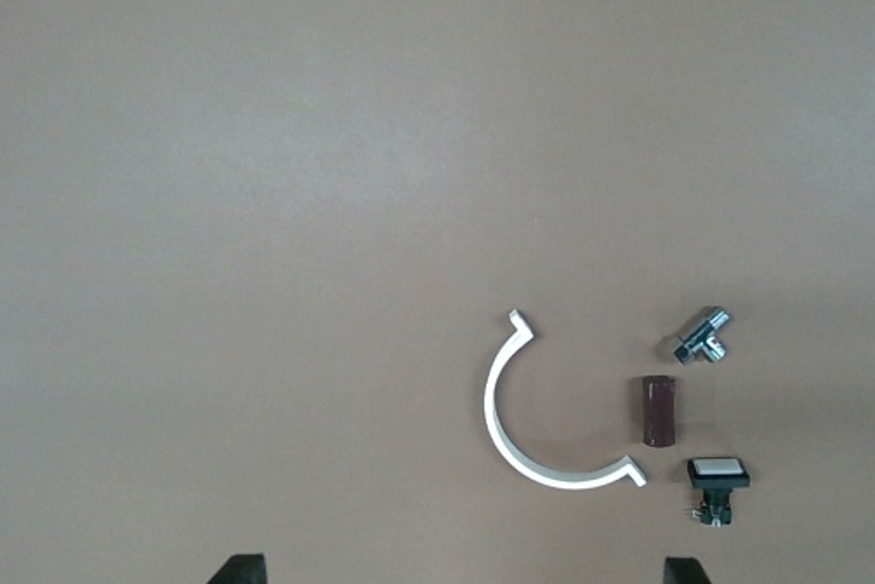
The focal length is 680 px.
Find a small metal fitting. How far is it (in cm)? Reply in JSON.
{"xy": [700, 338], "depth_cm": 60.3}
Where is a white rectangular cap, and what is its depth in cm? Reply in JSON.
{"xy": [717, 480], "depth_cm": 61.2}
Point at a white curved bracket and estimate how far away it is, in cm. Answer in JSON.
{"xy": [513, 454], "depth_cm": 63.0}
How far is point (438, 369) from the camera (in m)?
0.641
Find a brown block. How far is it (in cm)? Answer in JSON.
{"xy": [658, 411], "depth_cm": 61.2}
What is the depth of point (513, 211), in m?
0.609
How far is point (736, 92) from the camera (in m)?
0.578
